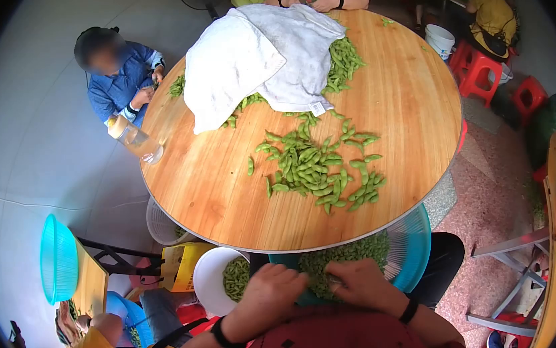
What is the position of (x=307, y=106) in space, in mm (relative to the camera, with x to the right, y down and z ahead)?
(69, -160, 467)

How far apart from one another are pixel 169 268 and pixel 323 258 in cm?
76.0

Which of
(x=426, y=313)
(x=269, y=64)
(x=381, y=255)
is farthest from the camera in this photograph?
(x=381, y=255)

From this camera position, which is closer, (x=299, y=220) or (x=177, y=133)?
(x=299, y=220)

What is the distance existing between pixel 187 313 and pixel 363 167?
1.174 m

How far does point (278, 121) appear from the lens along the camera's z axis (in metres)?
0.489

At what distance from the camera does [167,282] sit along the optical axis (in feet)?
2.606

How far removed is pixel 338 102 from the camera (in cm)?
47.1

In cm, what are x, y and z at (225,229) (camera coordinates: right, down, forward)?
(-10.9, 11.4, 40.4)

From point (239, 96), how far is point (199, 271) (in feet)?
2.306

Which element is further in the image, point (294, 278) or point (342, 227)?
point (342, 227)

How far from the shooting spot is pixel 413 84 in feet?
1.457

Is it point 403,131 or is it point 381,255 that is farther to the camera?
point 381,255

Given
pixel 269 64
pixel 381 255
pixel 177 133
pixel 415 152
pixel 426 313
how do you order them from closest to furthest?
pixel 426 313, pixel 415 152, pixel 269 64, pixel 381 255, pixel 177 133

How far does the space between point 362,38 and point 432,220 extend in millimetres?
995

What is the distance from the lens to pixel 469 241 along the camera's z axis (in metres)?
0.774

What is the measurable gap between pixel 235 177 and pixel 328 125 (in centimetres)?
23.9

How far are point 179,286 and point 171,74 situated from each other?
977mm

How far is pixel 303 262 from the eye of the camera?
56.9 centimetres

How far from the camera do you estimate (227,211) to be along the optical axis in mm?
420

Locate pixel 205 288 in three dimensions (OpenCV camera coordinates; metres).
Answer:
(-0.312, 0.481, 0.739)

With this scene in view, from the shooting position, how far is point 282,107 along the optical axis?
478 millimetres

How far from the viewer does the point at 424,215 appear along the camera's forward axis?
15.33 inches
